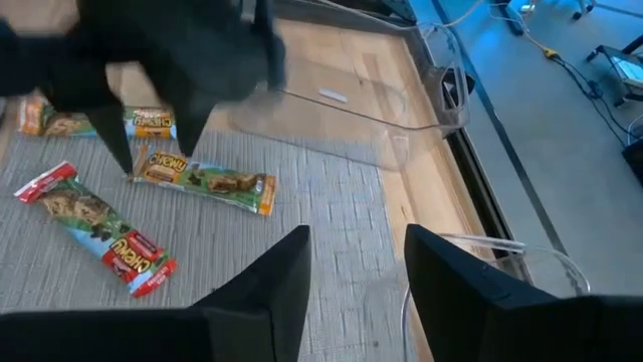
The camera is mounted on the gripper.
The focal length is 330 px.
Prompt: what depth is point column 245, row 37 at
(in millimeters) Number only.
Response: 154

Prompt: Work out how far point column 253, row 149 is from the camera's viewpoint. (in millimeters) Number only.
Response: 361

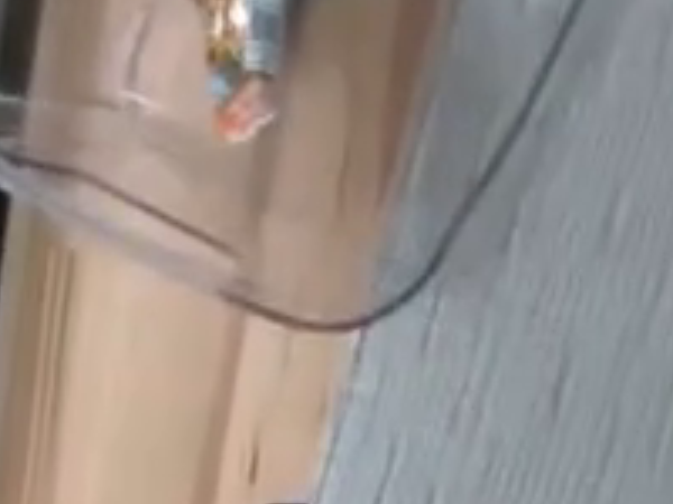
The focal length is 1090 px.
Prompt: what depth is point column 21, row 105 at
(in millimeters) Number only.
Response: 407

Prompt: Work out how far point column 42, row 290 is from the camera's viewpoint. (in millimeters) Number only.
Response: 402

